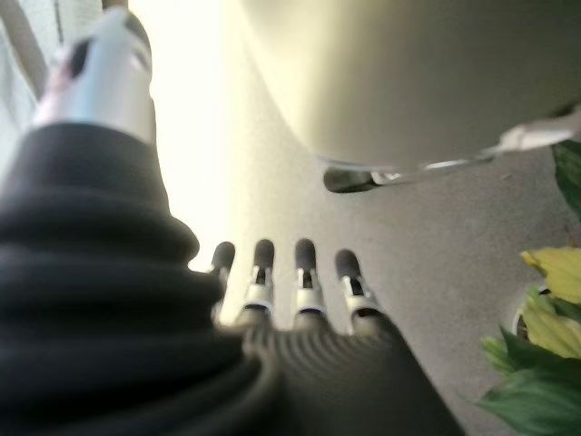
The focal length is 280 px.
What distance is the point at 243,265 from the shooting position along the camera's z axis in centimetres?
64.2

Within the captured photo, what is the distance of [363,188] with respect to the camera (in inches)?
24.18

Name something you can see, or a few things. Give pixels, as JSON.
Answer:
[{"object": "plant", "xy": [545, 345]}]

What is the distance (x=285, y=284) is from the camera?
63.0cm

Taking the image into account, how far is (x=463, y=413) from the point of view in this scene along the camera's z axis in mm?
570

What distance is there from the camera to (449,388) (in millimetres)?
575

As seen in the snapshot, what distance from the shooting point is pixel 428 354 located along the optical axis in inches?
22.92

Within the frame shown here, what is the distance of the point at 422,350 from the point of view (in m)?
0.584

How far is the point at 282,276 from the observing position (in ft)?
2.072
